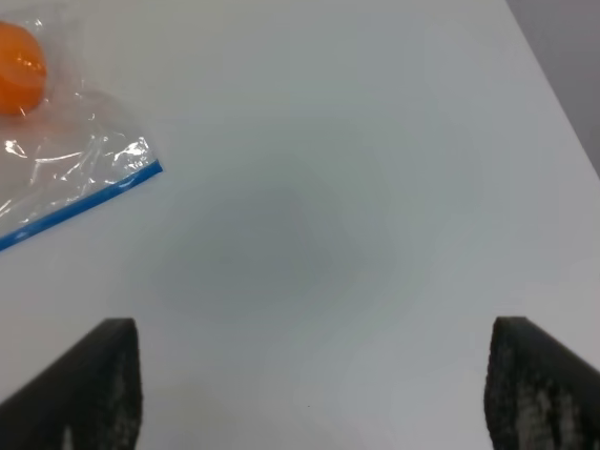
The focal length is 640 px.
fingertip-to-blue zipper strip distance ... 39.4 cm
